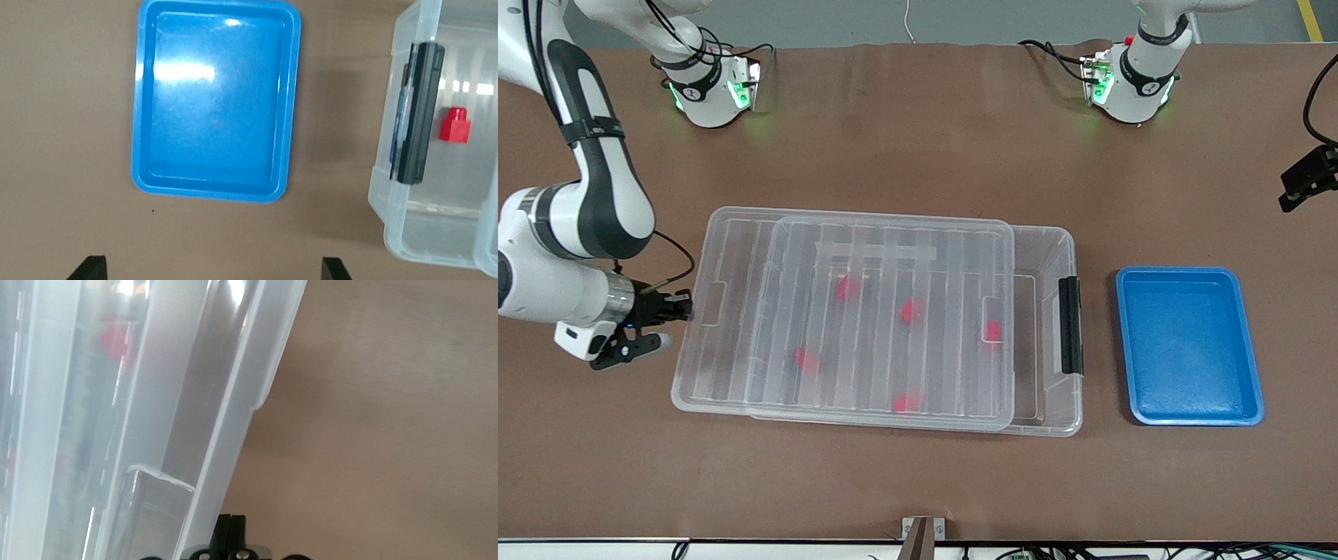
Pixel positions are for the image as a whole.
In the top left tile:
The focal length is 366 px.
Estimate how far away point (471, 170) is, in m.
0.63
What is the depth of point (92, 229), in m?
0.66
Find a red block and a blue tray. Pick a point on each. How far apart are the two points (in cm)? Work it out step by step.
Red block: pixel (455, 125), depth ≈ 58.8 cm
Blue tray: pixel (215, 94), depth ≈ 62.6 cm
Gap across the image ≈ 39.5 cm
Depth gap = 62.6 - 58.8 = 3.8 cm
Total distance = sqrt(gap across the image^2 + depth gap^2) = sqrt(39.5^2 + 3.8^2) = 39.7 cm
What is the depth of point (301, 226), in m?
0.65
